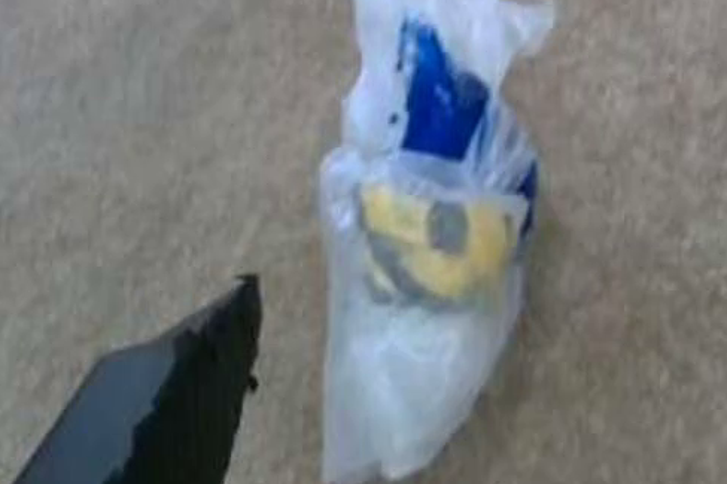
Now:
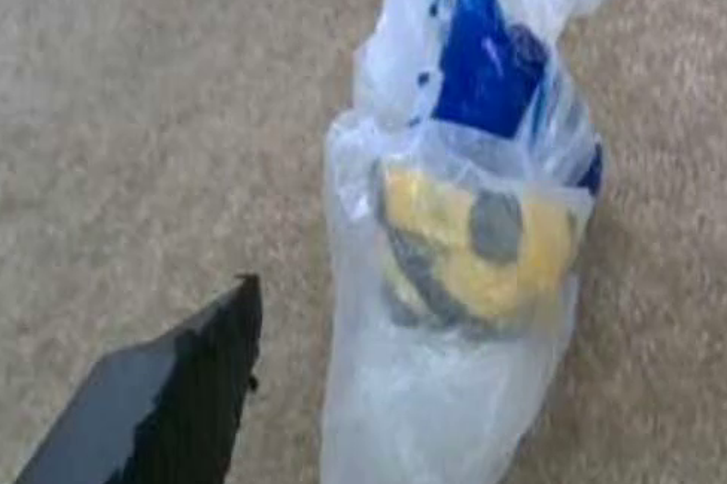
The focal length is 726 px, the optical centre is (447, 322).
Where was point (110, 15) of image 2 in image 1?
[139, 80]
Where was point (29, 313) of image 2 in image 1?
[85, 328]
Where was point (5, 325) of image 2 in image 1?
[66, 338]
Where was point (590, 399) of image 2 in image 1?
[536, 363]
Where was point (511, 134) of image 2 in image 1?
[460, 157]
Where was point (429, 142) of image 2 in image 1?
[396, 167]
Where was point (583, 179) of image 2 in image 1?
[519, 187]
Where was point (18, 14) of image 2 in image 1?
[61, 84]
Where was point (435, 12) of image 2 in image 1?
[400, 67]
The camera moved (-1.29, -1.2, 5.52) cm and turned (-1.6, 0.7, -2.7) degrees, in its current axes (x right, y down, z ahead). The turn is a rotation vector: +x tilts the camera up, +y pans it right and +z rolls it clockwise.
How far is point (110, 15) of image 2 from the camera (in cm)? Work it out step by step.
Match in image 1: (139, 80)
Lens distortion: small, but non-square pixels can throw off triangulation
Depth ~ 31.7 cm
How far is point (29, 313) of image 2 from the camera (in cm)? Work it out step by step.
Match in image 1: (85, 328)
Lens distortion: small
Without the rotation = (85, 328) rotated by (1.6, -0.7, 2.7) degrees = (74, 290)
Parallax in x = 74 - 29 = 45 px
Pixels from centre = 74 - 447 = -373 px
Depth = (focal length * move right - pixels from centre * move ahead) / parallax = (726 * (-1.29) - (-373) * 5.52) / 45 = (-936.54 - (-2058.96)) / 45 = 1122.42 / 45 = 24.9 cm
